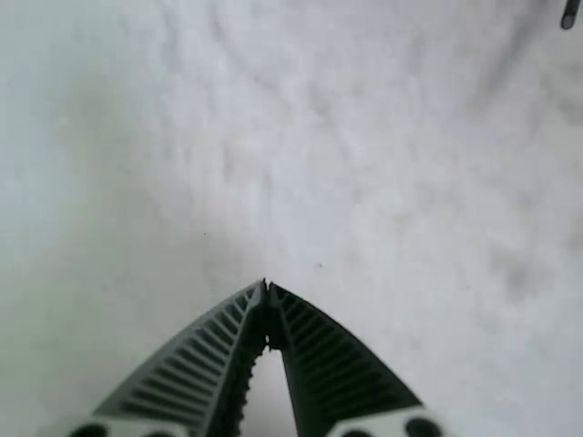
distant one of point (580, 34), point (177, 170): point (177, 170)
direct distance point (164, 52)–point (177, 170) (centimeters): 5.1
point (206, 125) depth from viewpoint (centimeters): 17.1
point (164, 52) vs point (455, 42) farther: point (164, 52)
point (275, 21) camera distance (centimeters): 16.3
